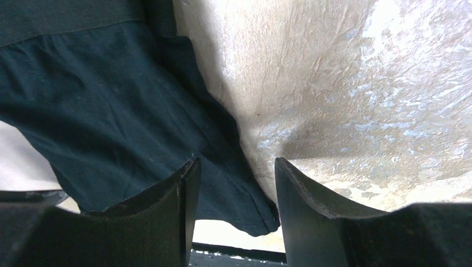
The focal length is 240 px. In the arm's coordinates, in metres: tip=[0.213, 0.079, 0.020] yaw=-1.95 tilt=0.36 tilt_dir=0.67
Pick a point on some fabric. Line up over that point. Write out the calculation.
Fabric: pixel (107, 102)
Spot straight below the gripper: (242, 151)
Offset right in the picture ≈ -0.087 m
Offset up in the picture ≈ 0.027 m
Picture right, in the arm's axes = (cos(yaw), sin(yaw)) = (cos(-1.95), sin(-1.95)) = (-0.370, -0.929)
Picture up, in the arm's axes = (-sin(yaw), cos(yaw)) = (0.929, -0.370)
Move = offset right × picture right + offset up × picture up = -0.087 × (-0.370, -0.929) + 0.027 × (0.929, -0.370) = (0.057, 0.071) m
Target = tip + move = (0.213, 0.079) + (0.057, 0.071) = (0.270, 0.150) m
Length of the move = √(0.057² + 0.071²) = 0.091 m
Lined up before the move (within 0.02 m)? 0.091 ≥ 0.02, so no
